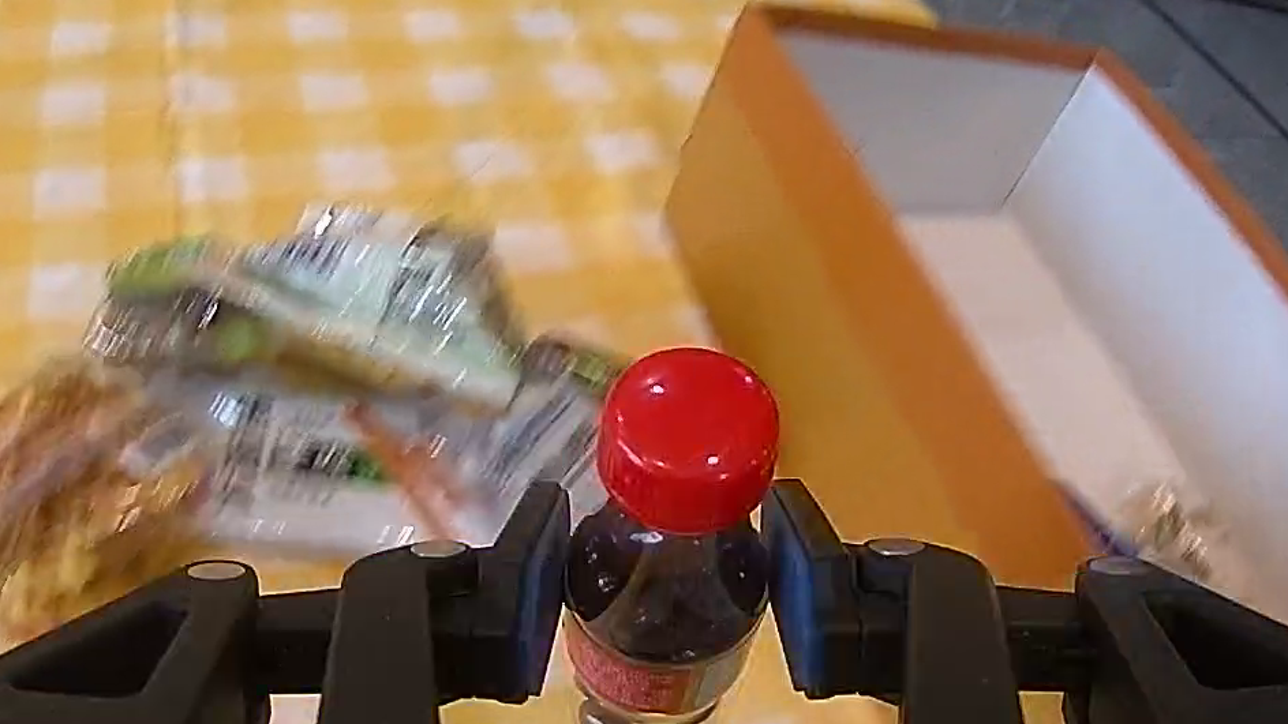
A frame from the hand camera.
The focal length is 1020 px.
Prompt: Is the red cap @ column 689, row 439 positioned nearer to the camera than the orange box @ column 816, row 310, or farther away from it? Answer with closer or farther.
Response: closer

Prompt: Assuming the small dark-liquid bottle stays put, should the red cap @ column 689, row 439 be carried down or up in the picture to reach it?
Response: down

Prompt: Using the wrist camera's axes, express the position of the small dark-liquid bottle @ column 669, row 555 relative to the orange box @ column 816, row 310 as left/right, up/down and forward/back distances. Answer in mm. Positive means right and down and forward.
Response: (-44, 18, -217)

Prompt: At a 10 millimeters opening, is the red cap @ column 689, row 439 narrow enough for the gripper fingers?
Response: No.

